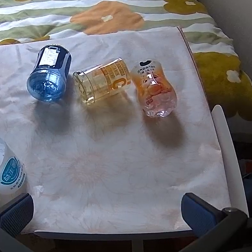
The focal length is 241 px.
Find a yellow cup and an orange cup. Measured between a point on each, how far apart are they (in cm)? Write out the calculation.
Yellow cup: at (104, 81), depth ≈ 35.7 cm
Orange cup: at (153, 92), depth ≈ 34.0 cm
Offset across the image ≈ 7.5 cm
Depth offset = 35.7 - 34.0 = 1.7 cm
Straight-line distance = √(offset across the image² + depth offset²) = √(7.5² + 1.7²) = 7.7 cm
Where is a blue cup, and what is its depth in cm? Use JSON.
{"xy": [49, 78], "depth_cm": 36.0}
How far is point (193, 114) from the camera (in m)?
0.379
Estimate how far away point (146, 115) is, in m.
0.383
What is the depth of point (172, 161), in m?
0.339
